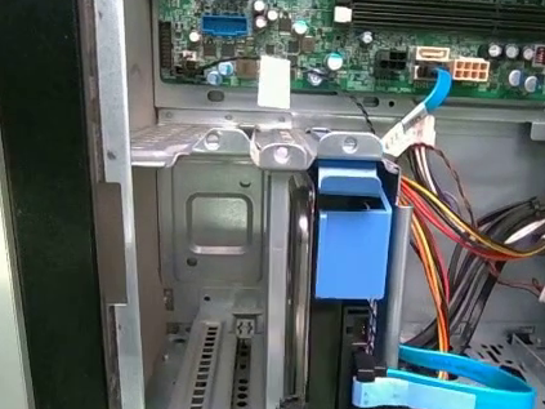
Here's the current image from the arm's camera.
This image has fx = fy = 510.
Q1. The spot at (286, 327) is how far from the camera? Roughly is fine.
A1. 16 cm.

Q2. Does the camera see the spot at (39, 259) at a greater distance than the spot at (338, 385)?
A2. No.

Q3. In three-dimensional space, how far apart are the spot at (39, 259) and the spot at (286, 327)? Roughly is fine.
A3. 7 cm.

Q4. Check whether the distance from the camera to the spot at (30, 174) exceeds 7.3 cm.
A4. Yes.

